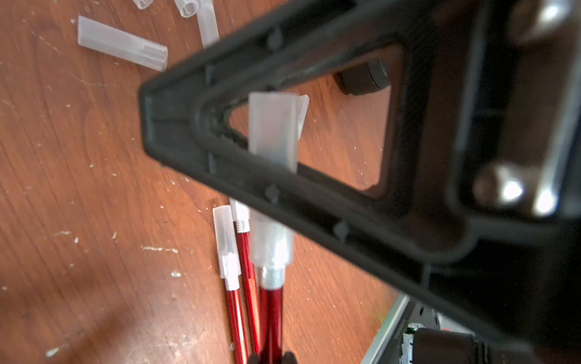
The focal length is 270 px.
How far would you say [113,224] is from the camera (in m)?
0.12

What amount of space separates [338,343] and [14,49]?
0.27 metres

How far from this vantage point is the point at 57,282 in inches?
4.08

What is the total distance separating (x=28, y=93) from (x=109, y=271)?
0.08 m

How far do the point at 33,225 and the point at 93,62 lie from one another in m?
0.08

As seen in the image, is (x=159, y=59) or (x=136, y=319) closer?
(x=136, y=319)

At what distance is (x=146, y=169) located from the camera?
142 millimetres

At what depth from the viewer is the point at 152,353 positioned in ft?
0.40

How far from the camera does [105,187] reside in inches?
4.94

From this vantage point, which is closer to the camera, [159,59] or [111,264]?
[111,264]

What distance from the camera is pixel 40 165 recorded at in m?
0.11

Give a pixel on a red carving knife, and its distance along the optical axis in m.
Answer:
[272,314], 0.078 m

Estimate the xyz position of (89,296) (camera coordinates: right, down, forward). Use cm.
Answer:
(-9.0, 4.8, 11.0)

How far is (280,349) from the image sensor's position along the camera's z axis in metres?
0.08

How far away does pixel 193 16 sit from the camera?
0.614 ft

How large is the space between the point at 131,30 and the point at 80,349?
155mm

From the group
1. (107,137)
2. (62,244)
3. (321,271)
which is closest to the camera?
(62,244)

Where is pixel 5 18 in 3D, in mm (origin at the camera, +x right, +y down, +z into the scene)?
(-122, -65, 113)
